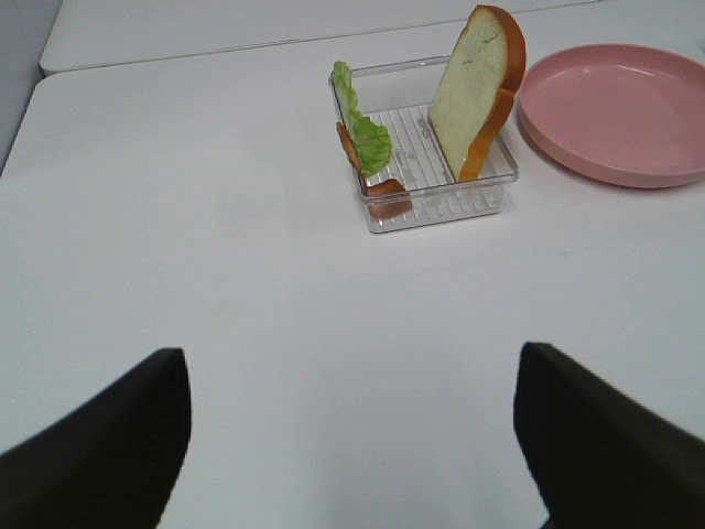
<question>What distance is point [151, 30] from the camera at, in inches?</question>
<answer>The depth is 28.5 inches.</answer>
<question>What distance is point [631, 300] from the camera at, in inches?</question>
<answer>The depth is 16.6 inches.</answer>
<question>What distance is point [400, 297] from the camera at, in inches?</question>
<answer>The depth is 17.0 inches.</answer>
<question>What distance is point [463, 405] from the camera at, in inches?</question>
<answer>The depth is 14.6 inches.</answer>
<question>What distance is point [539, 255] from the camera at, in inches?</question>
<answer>The depth is 17.9 inches.</answer>
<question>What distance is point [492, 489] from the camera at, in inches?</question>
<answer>The depth is 13.2 inches.</answer>
